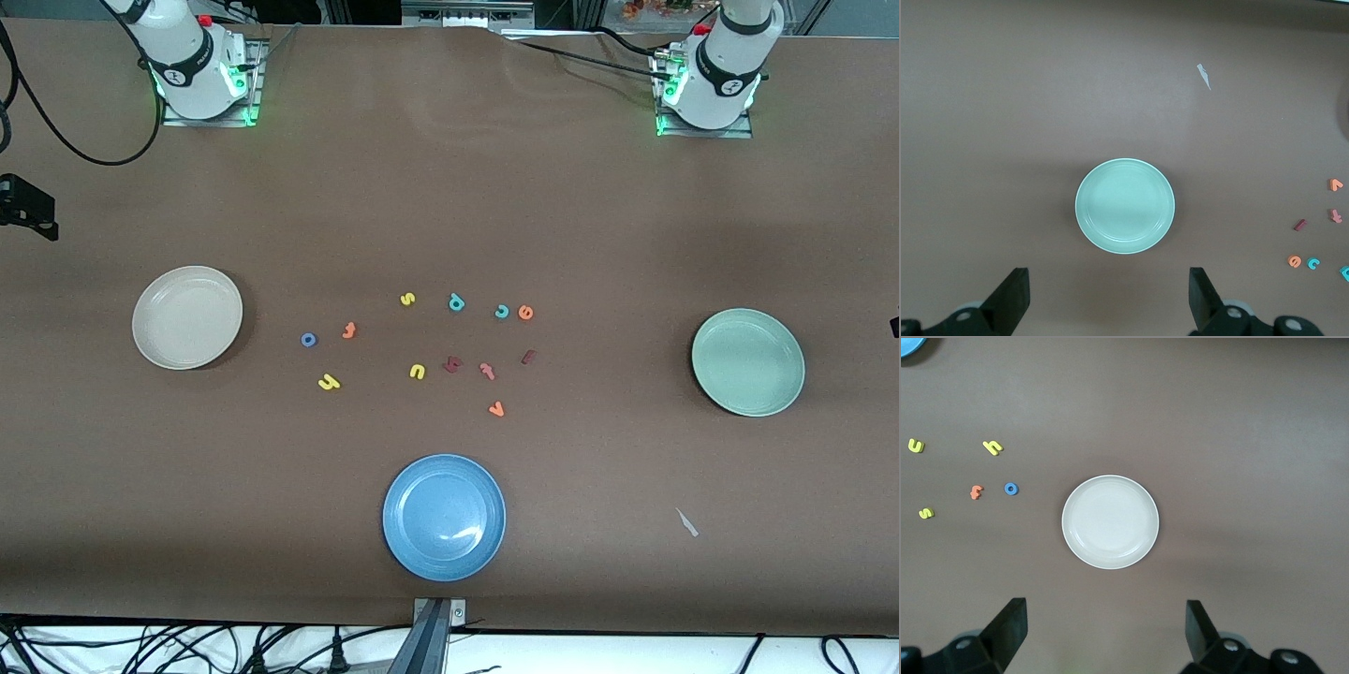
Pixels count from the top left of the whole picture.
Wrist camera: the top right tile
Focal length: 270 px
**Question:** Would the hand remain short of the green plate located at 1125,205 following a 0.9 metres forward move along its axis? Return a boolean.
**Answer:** false

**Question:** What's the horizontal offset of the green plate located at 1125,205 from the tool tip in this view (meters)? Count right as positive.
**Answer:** 0.007

